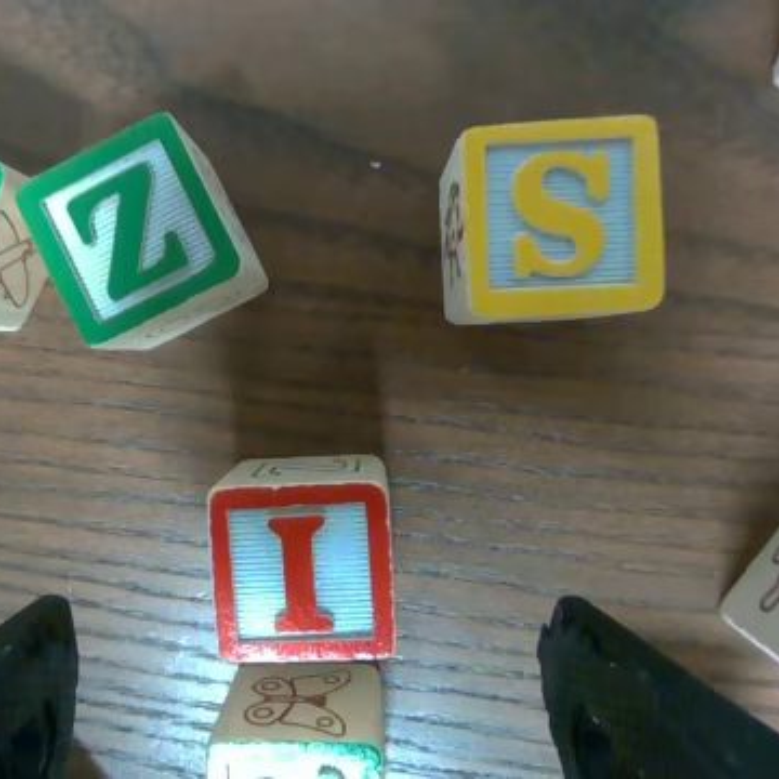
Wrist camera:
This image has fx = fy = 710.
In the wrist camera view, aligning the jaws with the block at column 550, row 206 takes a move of 3.9 centimeters to the right and 5.0 centimeters up.
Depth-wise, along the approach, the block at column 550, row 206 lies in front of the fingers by 3.9 centimeters.
